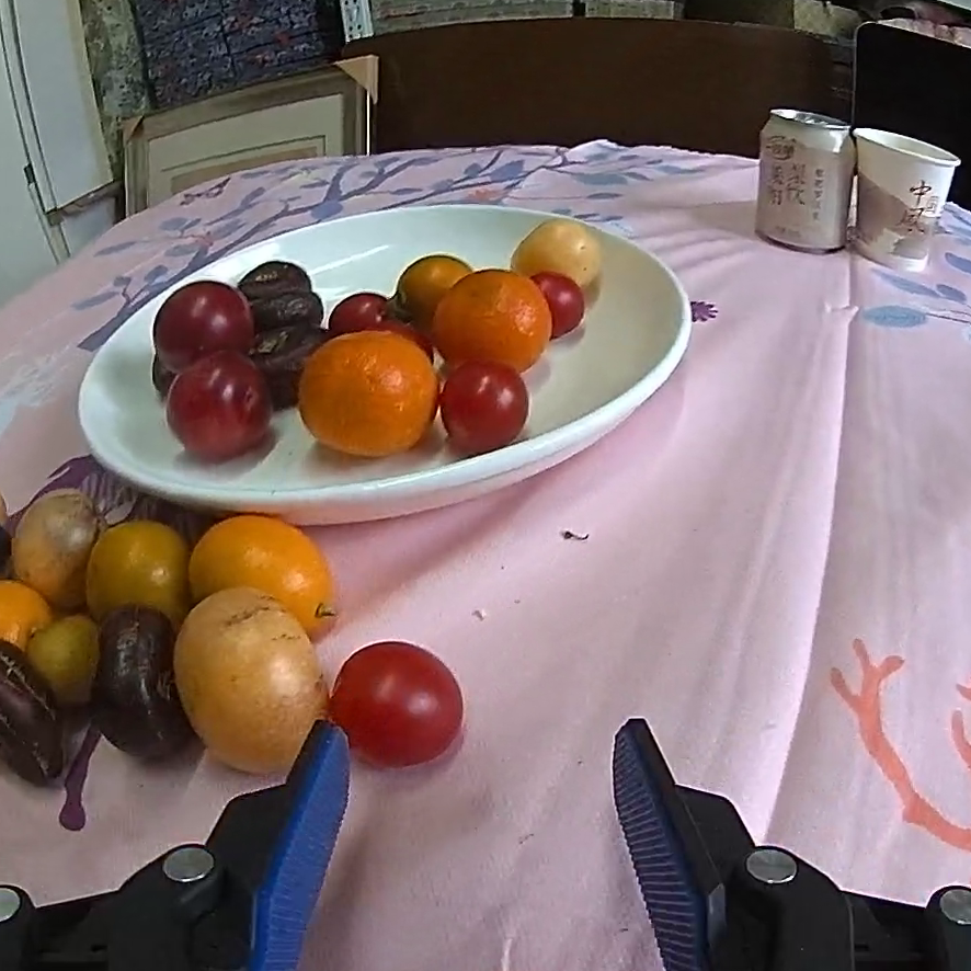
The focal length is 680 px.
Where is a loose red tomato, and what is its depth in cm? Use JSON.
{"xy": [397, 703], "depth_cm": 14.5}
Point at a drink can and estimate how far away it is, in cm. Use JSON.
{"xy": [801, 176], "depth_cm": 33.7}
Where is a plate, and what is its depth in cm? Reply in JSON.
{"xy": [589, 383], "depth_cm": 25.0}
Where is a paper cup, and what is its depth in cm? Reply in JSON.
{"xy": [903, 198], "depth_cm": 31.0}
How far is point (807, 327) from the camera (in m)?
0.290
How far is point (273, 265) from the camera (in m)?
0.319
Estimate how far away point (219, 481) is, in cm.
23.0
